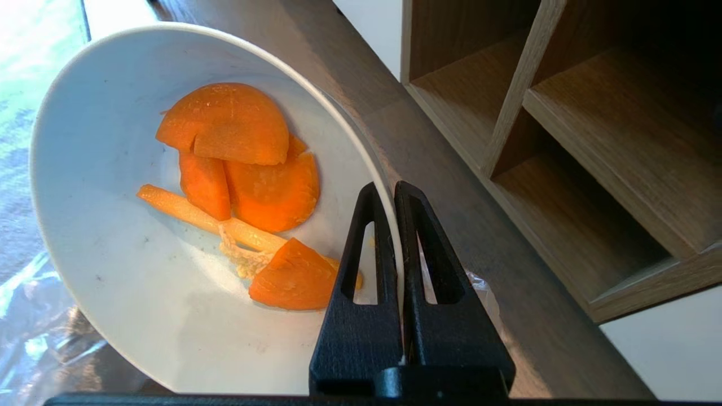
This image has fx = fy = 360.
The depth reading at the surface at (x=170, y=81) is 12.0 cm.
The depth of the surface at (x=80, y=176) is 12.9 cm.
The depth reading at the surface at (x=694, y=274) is 24.0 cm.
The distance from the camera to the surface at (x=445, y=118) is 47.2 cm.
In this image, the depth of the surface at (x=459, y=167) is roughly 60.7 cm.
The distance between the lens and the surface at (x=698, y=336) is 26.1 cm.
